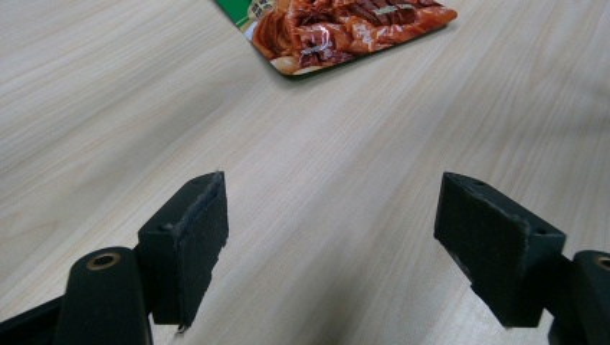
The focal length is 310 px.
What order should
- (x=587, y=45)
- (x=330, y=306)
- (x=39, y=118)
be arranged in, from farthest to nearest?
(x=587, y=45), (x=39, y=118), (x=330, y=306)

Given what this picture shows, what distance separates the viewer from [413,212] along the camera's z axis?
0.16 metres

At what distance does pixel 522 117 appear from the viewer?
0.20m

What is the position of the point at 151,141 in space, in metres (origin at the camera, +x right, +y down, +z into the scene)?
(-0.092, -0.018, 0.189)

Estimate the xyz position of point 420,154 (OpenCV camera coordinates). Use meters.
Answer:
(0.069, -0.010, 0.182)

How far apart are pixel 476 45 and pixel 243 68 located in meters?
0.18

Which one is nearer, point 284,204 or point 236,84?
point 284,204

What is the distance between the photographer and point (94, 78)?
0.729ft

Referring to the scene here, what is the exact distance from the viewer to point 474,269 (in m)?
0.08

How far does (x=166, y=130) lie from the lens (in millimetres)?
194

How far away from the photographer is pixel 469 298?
13.7 cm

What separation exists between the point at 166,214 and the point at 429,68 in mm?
216

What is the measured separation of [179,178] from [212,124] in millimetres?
43

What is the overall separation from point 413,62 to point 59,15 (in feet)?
1.00

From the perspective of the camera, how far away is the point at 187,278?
6.9cm

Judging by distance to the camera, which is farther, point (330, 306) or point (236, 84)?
point (236, 84)

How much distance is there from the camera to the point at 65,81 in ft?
0.73
